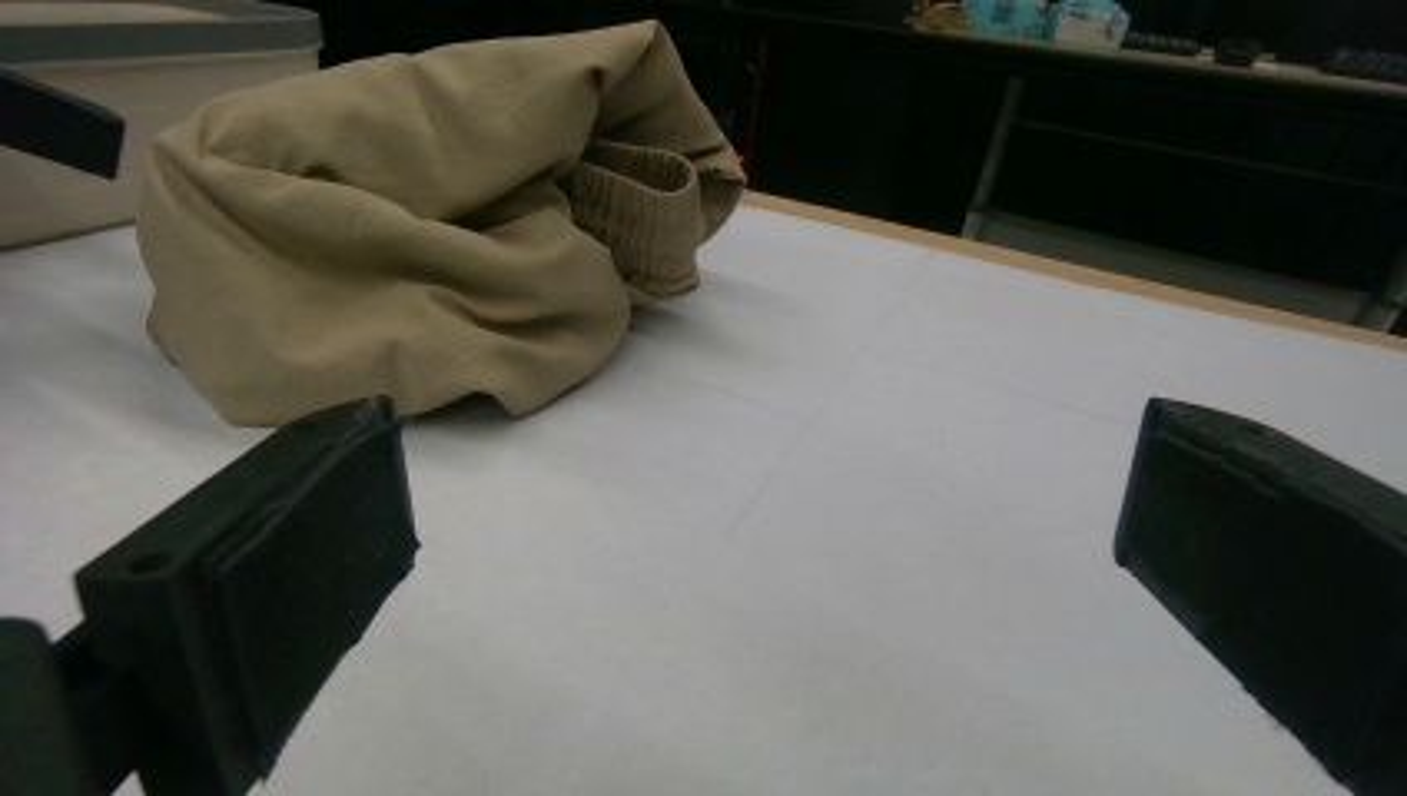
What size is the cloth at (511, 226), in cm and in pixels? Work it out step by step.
Actual size ≈ 22.4 cm
Edges: (147, 271), (737, 199)
Apparent size = √((737 - 147)² + (271 - 199)²) = 594 px
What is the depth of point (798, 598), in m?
0.203
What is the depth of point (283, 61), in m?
0.402
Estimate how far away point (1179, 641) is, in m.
0.204
